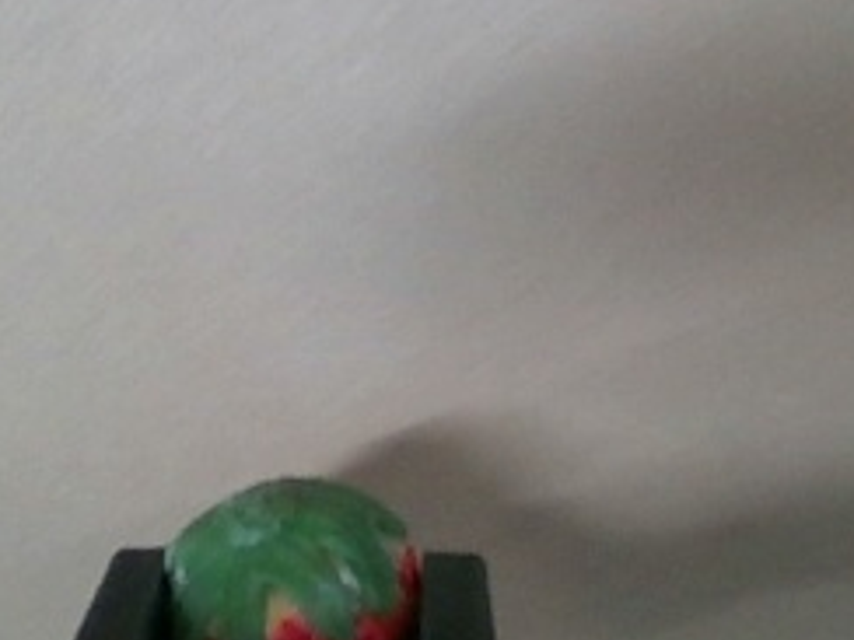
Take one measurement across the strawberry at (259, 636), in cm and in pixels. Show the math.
Physical size ~ 2.5 cm
Edges: (173, 636), (414, 636)
Size in the image = 414 - 173 = 241 px
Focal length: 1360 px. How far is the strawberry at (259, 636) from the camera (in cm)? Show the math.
Distance from the camera = focal length * physical size / size in the image = 1360 * 2.5 / 241 = 14.1 cm
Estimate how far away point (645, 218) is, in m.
0.166
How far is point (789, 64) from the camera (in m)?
0.160
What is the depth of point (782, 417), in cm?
16.5
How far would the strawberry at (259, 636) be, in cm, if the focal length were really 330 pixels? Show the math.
Distance from the camera = focal length * physical size / size in the image = 330 * 2.5 / 241 = 3.4 cm
